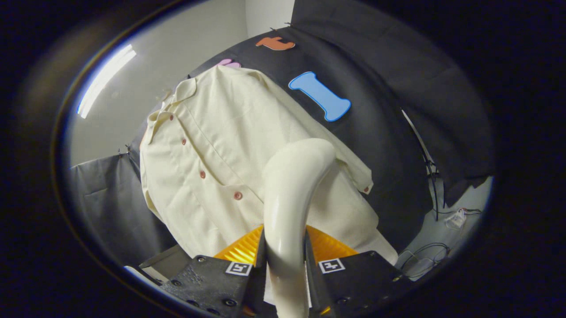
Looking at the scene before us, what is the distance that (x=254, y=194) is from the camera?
0.695 feet

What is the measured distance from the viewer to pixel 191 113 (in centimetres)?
25.0

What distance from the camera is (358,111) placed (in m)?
0.50

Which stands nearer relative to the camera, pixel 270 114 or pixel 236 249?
pixel 236 249

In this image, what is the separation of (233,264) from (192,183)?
0.725ft

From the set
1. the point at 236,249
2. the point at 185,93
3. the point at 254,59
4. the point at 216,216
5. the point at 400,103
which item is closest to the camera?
the point at 236,249

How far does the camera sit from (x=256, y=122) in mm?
222

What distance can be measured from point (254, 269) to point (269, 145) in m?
0.18

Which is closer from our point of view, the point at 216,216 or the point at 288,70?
the point at 216,216

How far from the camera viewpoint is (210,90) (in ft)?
0.83

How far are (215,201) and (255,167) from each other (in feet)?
0.32

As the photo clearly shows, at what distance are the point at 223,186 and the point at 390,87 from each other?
82.1 centimetres

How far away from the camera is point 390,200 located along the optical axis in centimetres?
47.9

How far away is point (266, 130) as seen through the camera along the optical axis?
0.709 feet

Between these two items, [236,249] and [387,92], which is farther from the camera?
[387,92]

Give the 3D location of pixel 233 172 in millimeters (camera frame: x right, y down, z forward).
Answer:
(-84, 15, 220)

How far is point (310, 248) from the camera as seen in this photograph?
92 mm

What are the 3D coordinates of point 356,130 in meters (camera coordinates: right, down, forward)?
(0.272, -0.154, 0.507)

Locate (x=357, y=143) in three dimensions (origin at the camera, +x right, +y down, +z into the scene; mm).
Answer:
(272, -97, 507)

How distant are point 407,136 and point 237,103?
2.192ft

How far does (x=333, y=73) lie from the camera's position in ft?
1.70

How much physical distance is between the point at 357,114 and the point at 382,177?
1.017 ft

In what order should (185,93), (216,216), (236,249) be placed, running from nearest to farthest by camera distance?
(236,249) < (216,216) < (185,93)
